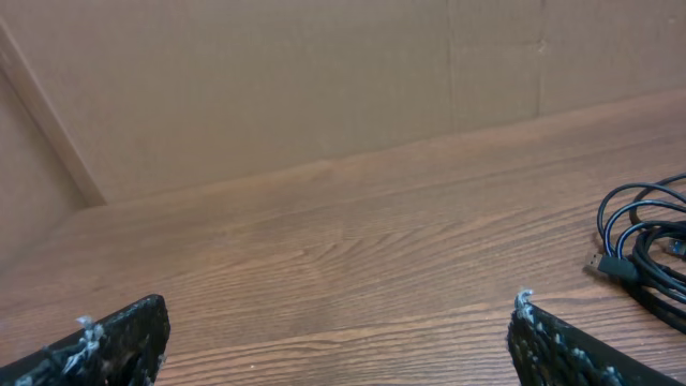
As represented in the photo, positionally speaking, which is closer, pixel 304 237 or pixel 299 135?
pixel 304 237

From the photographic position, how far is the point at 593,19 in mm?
533

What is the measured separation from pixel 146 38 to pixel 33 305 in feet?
1.33

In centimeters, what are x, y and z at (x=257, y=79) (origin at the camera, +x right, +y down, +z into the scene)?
(-14.1, -18.6, 57.0)

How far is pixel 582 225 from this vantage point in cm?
34.7

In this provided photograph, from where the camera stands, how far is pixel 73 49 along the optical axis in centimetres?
54.3

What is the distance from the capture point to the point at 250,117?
59.9 cm

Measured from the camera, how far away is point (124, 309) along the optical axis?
0.264ft

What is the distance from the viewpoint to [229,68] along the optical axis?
0.56 metres

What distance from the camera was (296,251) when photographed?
41.4 centimetres

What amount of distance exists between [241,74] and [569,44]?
1.734 ft

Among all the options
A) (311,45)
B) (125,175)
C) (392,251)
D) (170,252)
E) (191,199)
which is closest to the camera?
(392,251)

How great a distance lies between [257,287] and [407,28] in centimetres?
43.6

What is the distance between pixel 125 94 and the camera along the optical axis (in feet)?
1.89

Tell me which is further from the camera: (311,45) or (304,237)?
(311,45)

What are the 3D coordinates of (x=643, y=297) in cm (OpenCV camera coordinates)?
(22.7, 7.9, 26.1)

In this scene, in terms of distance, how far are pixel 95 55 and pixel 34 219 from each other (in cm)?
30.4

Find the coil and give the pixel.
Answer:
[643,241]
